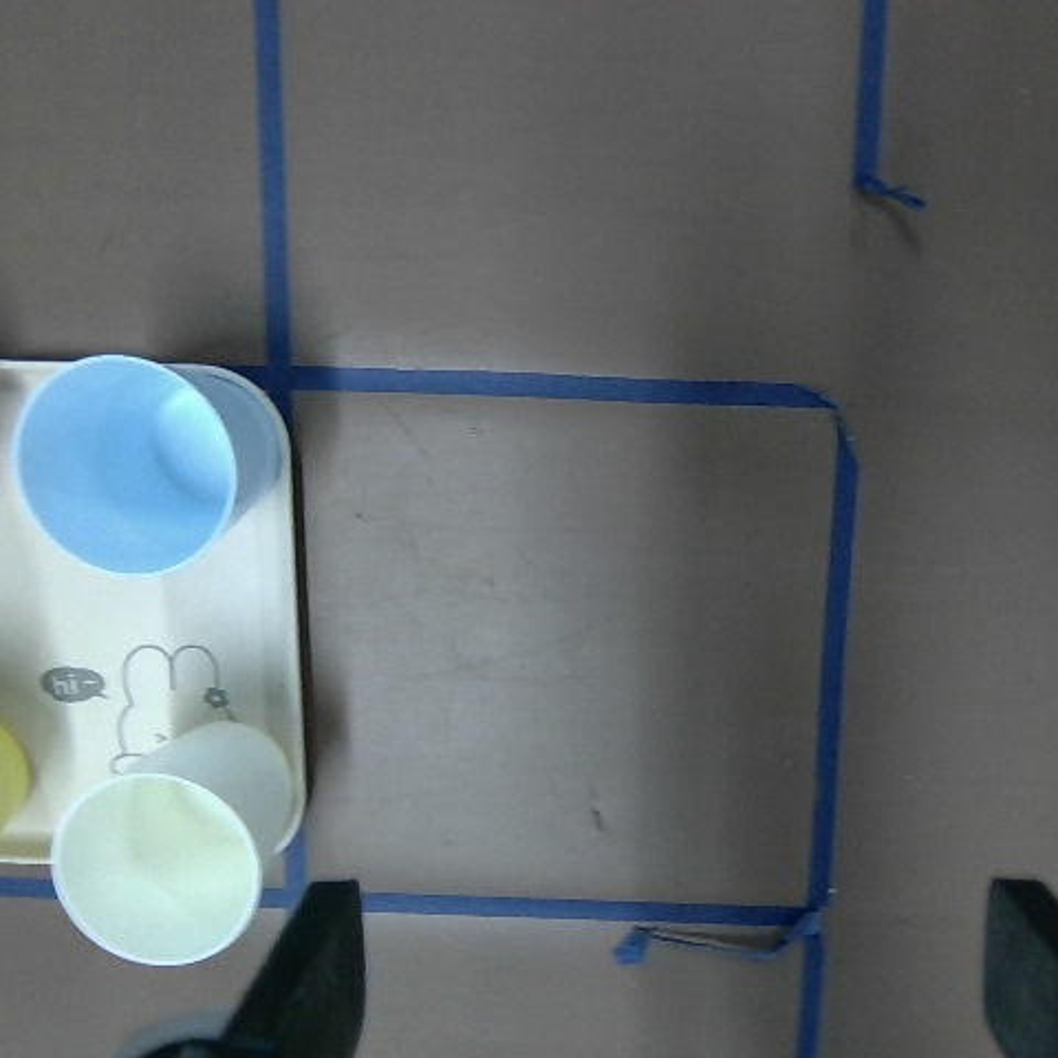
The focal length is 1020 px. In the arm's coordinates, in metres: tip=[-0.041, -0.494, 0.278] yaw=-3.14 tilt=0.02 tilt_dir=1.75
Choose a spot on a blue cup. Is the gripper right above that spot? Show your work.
Blue cup: at (126, 463)
Where the gripper would land: (636, 577)
Gap right in the picture ≈ -0.205 m
Gap up in the picture ≈ 0.055 m
Picture right, in the arm's axes = (cos(yaw), sin(yaw)) = (cos(-3.14), sin(-3.14)) = (-1.000, -0.002)
Picture up, in the arm's axes = (-sin(yaw), cos(yaw)) = (0.002, -1.000)
Move = gap right * picture right + gap up * picture up = -0.205 * (-1.000, -0.002) + 0.055 * (0.002, -1.000) = (0.205, -0.055) m
New position = tip + move = (-0.041, -0.494) + (0.205, -0.055) = (0.164, -0.549) m
Distance to move = sqrt(0.205^2 + (-0.055)^2) = 0.212 m
Lined up (within 0.02 m)? 0.212 >= 0.02, so no
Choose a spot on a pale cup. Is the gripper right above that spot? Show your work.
Pale cup: at (159, 871)
Where the gripper would land: (636, 577)
Gap right in the picture ≈ -0.201 m
Gap up in the picture ≈ -0.114 m
Picture right, in the arm's axes = (cos(yaw), sin(yaw)) = (cos(-3.14), sin(-3.14)) = (-1.000, -0.002)
Picture up, in the arm's axes = (-sin(yaw), cos(yaw)) = (0.002, -1.000)
Move = gap right * picture right + gap up * picture up = -0.201 * (-1.000, -0.002) + (-0.114) * (0.002, -1.000) = (0.201, 0.114) m
New position = tip + move = (-0.041, -0.494) + (0.201, 0.114) = (0.160, -0.380) m
Distance to move = sqrt(0.201^2 + 0.114^2) = 0.231 m
Lined up (within 0.02 m)? 0.231 >= 0.02, so no
